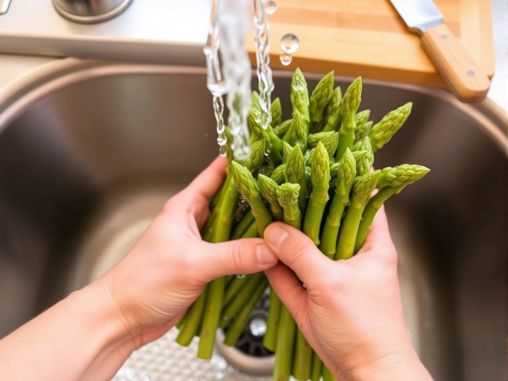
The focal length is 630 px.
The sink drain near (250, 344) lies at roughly 70.5 centimetres from the camera.
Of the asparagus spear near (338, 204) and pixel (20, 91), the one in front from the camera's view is the asparagus spear near (338, 204).
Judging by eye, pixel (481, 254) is 67.7 centimetres from the camera.
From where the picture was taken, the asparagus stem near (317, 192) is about 52.3 centimetres away.
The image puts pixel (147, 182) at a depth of 78.0 centimetres.
